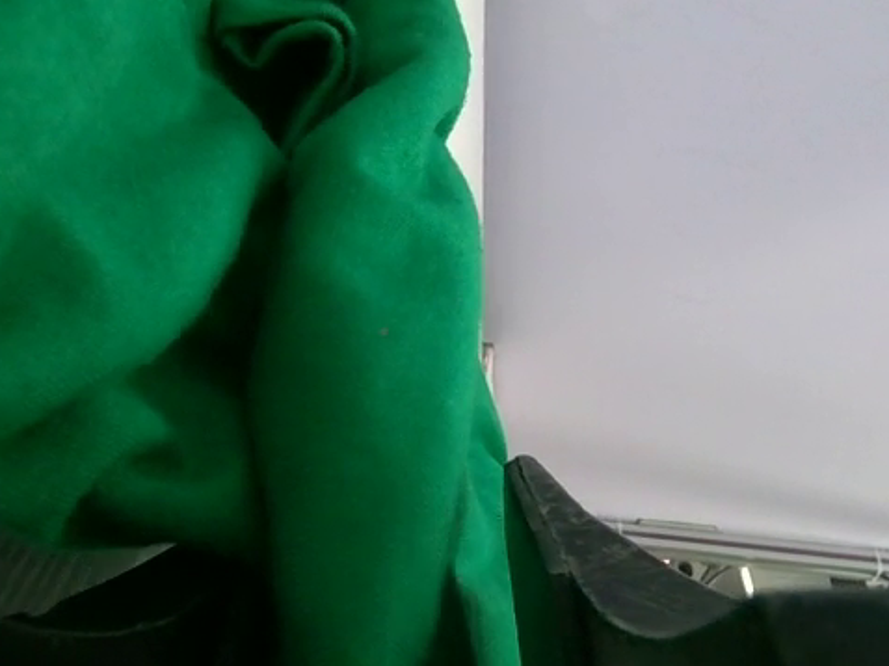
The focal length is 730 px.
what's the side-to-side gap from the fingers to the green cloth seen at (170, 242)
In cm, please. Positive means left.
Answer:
3.1
